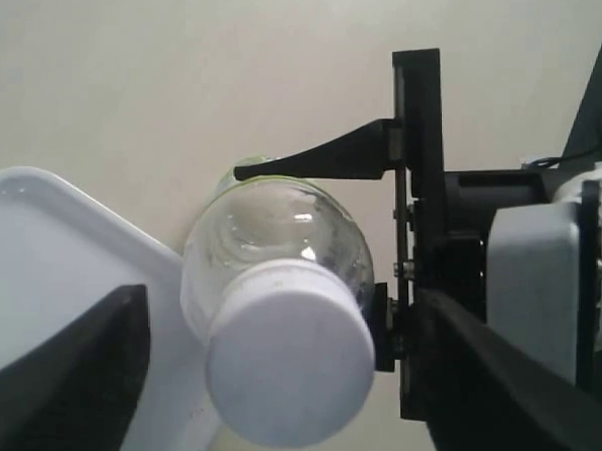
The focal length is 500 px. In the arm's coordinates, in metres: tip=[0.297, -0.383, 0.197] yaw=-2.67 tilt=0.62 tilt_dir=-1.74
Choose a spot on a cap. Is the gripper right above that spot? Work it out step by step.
Cap: at (291, 354)
Where the gripper would land: (287, 324)
Gap right in the picture ≈ -0.005 m
Gap up in the picture ≈ -0.004 m
Picture right, in the arm's axes = (cos(yaw), sin(yaw)) = (cos(-2.67), sin(-2.67)) = (-0.891, -0.454)
Picture up, in the arm's axes = (-sin(yaw), cos(yaw)) = (0.454, -0.891)
Move = gap right × picture right + gap up × picture up = -0.005 × (-0.891, -0.454) + (-0.004) × (0.454, -0.891) = (0.003, 0.006) m
Target = tip + move = (0.297, -0.383) + (0.003, 0.006) = (0.300, -0.377) m
Distance to move = √(0.003² + 0.006²) = 0.007 m
Lined up (within 0.02 m)? 0.007 < 0.02, so yes
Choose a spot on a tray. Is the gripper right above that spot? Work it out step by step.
Tray: at (30, 245)
Where the gripper would land: (287, 324)
Gap right in the picture ≈ -0.068 m
Gap up in the picture ≈ 0.021 m
Picture right, in the arm's axes = (cos(yaw), sin(yaw)) = (cos(-2.67), sin(-2.67)) = (-0.891, -0.454)
Picture up, in the arm's axes = (-sin(yaw), cos(yaw)) = (0.454, -0.891)
Move = gap right × picture right + gap up × picture up = -0.068 × (-0.891, -0.454) + 0.021 × (0.454, -0.891) = (0.070, 0.012) m
Target = tip + move = (0.297, -0.383) + (0.070, 0.012) = (0.367, -0.371) m
Distance to move = √(0.070² + 0.012²) = 0.071 m
Lined up (within 0.02 m)? 0.071 ≥ 0.02, so no
